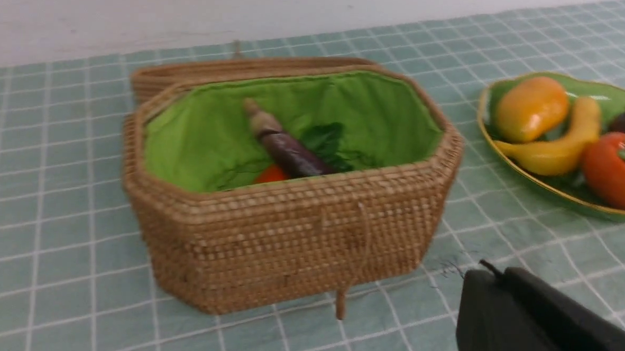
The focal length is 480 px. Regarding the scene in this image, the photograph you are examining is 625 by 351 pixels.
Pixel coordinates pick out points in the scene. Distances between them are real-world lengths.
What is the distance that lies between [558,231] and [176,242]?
38.7cm

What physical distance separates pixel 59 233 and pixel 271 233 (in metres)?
0.232

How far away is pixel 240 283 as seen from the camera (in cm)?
37.9

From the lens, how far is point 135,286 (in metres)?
0.417

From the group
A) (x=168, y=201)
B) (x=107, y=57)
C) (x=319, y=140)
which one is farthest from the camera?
(x=107, y=57)

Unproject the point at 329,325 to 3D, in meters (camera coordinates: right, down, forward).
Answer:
(0.015, 0.129, 0.406)

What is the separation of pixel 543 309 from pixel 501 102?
52.6cm

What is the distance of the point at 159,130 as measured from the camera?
1.297 ft

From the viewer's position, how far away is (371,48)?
752 millimetres

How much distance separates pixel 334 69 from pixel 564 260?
0.967 ft

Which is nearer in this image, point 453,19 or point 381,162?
point 381,162

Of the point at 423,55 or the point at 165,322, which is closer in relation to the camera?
the point at 165,322

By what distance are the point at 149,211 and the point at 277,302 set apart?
0.144 m

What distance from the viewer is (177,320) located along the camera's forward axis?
398 millimetres

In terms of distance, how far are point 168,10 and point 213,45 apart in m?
0.084

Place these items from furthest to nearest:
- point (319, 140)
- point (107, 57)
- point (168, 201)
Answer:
point (107, 57)
point (319, 140)
point (168, 201)

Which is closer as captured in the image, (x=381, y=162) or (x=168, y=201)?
(x=168, y=201)

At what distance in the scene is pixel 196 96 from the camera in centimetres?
42.9

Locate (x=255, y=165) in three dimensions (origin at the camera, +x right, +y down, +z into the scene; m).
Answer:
(-0.057, -0.010, 0.481)

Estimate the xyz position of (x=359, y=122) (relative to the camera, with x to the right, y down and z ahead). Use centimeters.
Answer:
(4.7, -5.3, 47.9)

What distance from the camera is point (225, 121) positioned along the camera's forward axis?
1.489 ft

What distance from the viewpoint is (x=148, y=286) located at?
418 mm

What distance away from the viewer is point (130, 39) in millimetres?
666
